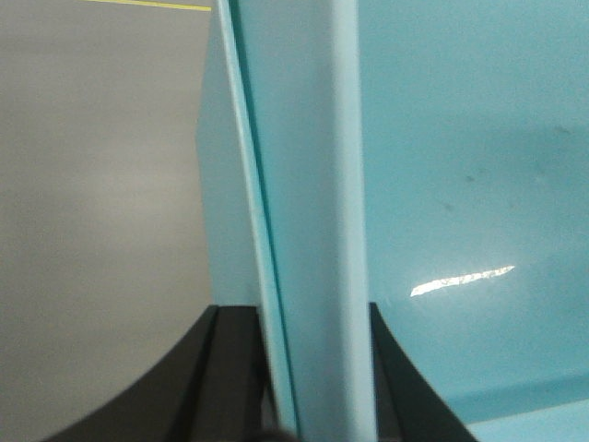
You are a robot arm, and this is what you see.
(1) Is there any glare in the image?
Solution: Yes, there is a bright streak of reflected light on the blue surface at the right.
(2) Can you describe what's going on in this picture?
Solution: A close-up view shows dark gripper fingers at the bottom, on either side of the edge of a light blue, smooth-walled object that looks like a bin or tray. The inside of the blue object fills the right side, with a bright glare on it. A plain greyish surface is on the left, with a thin yellow line near the top.
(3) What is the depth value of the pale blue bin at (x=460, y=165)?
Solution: Approx. 20.7 centimetres
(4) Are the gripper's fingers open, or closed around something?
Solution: Closed around a blue wall
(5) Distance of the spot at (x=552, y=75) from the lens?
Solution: Approx. 22.1 centimetres
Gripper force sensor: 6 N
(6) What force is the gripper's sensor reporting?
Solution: The gripper force sensor is reporting 6 N.
